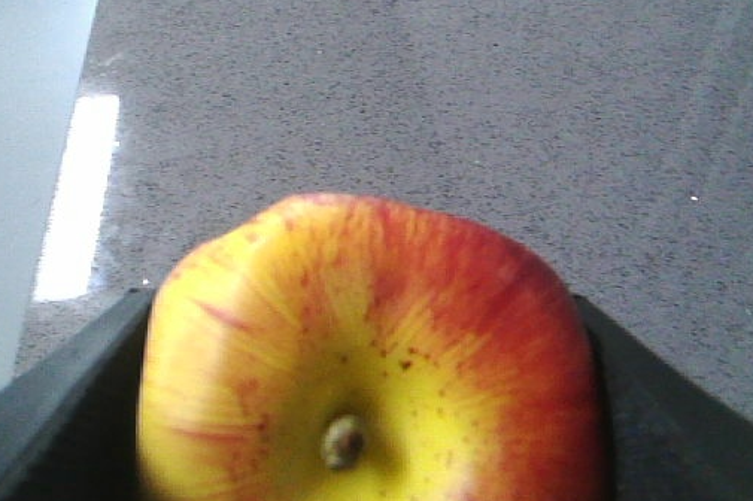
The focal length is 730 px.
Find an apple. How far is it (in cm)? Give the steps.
Location: (370, 364)
Opposite edges: (143, 368), (592, 368)
Apparent size = 592 - 143 = 449 px
True size: about 5.7 cm
Distance = focal length * true size / apparent size = 730 * 5.7 / 449 = 9.3 cm
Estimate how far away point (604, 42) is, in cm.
65.7
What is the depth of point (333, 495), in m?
0.089
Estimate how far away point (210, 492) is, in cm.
8.5
